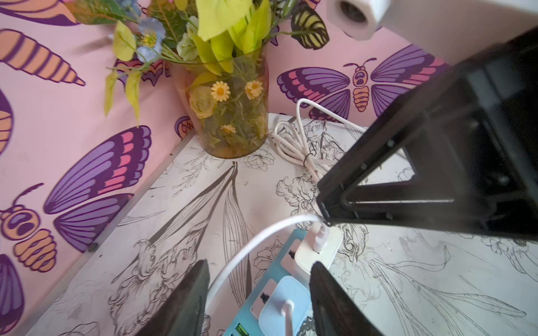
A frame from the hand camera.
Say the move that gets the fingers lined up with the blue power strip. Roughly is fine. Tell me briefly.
1cm to the left and 12cm down.
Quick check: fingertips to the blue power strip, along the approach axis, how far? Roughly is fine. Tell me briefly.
About 3cm, forward only.
